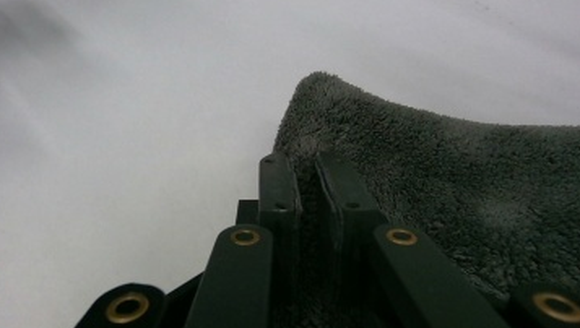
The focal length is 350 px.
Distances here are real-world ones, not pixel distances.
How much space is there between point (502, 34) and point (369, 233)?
0.519 ft

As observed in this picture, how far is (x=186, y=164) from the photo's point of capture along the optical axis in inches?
6.46

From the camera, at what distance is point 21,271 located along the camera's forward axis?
0.483ft

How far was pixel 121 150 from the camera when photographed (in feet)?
0.567

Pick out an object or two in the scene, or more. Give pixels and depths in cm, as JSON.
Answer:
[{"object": "dark towel", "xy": [488, 198], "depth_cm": 9.6}]

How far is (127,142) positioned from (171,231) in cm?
5.8

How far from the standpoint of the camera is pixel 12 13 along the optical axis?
24.4cm

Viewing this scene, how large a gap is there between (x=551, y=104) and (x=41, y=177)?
0.240 meters

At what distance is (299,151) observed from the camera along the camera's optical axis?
102 mm

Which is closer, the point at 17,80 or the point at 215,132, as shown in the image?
the point at 215,132

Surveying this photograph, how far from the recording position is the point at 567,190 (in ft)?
0.310

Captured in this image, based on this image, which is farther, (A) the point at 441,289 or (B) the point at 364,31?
(B) the point at 364,31

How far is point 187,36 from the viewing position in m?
0.208

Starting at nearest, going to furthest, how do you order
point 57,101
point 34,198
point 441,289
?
point 441,289 < point 34,198 < point 57,101

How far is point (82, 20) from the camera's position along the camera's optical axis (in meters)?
0.230

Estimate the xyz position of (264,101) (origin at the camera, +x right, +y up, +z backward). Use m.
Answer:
(-0.013, 0.031, -0.176)

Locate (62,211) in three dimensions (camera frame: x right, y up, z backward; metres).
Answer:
(-0.107, -0.023, -0.160)

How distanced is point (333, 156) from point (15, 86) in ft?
0.715
